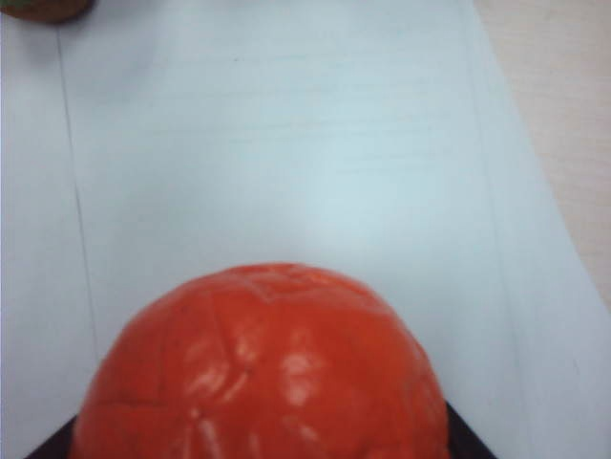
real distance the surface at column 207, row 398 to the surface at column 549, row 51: 180 millimeters
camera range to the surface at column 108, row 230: 159 millimeters
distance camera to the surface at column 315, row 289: 89 millimeters
